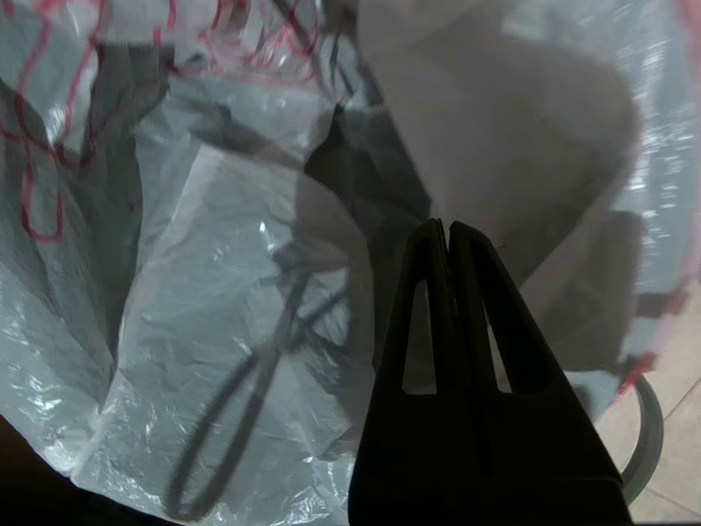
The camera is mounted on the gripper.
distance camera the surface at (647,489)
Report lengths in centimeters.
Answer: around 48.6 cm
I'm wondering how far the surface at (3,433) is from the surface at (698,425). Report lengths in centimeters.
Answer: around 71.1 cm
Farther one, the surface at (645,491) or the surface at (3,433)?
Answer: the surface at (3,433)
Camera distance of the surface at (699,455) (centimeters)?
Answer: around 46.4 cm
